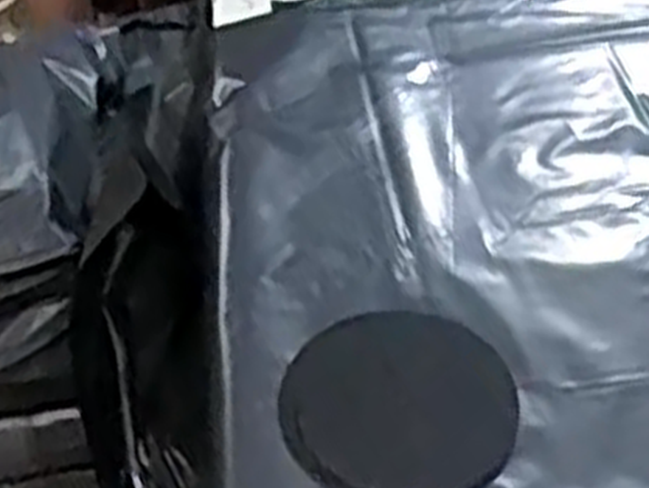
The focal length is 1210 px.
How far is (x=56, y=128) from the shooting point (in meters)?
1.01

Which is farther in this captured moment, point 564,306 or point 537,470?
point 564,306

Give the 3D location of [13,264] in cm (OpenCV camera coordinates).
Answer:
(-23.6, 1.6, 92.3)

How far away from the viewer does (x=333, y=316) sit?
781 millimetres

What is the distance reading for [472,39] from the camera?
967 mm

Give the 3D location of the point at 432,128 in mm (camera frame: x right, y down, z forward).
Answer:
(80, -86, 899)

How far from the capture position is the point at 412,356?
0.76 metres

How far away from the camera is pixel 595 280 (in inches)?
31.29

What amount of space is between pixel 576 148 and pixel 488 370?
8.36 inches

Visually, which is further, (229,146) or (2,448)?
(2,448)

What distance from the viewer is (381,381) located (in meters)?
0.74

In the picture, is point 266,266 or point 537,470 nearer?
point 537,470

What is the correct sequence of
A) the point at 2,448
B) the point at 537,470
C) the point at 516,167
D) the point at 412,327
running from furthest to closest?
the point at 2,448 > the point at 516,167 > the point at 412,327 > the point at 537,470

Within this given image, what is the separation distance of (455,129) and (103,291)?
290 millimetres

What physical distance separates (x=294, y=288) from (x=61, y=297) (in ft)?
0.83

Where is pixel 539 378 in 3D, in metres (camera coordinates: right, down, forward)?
(0.132, 0.082, 0.745)

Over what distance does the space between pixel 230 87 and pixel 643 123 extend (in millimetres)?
317

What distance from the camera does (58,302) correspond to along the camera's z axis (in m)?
0.97

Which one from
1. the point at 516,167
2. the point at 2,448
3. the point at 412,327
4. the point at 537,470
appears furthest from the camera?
the point at 2,448

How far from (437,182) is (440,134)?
0.06 m

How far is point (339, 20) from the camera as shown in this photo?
3.237 ft

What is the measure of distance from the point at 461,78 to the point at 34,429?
0.52 meters

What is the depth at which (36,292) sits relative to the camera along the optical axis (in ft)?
3.15
